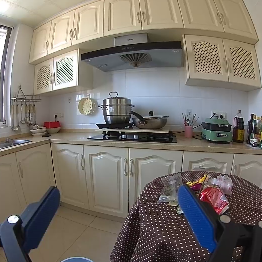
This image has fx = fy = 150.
Prompt: Depth reading at the can at (215, 200)?
A: 646 mm
B: 372 mm
Response: B

Prompt: For point (233, 179) and point (78, 233), which is farther from the camera?
A: point (233, 179)
B: point (78, 233)
Response: B

Prompt: In this picture, how far from the camera is point (79, 230)?
A: 2080 mm
B: 1123 mm
Response: B

Prompt: Pick the farther one: point (215, 241) or the green cooker at (216, 132).
A: point (215, 241)
B: the green cooker at (216, 132)
Response: B

Prompt: how far the green cooker at (216, 132) from the can at (215, 200)
A: 1679 mm
B: 845 mm
Response: B

Prompt: Compare the depth of point (210, 232) and point (92, 117); which is closer to the camera?
A: point (92, 117)
B: point (210, 232)
Response: B

Prompt: At what distance from the camera does point (119, 49) appear?
A: 2537 mm
B: 1221 mm
Response: B

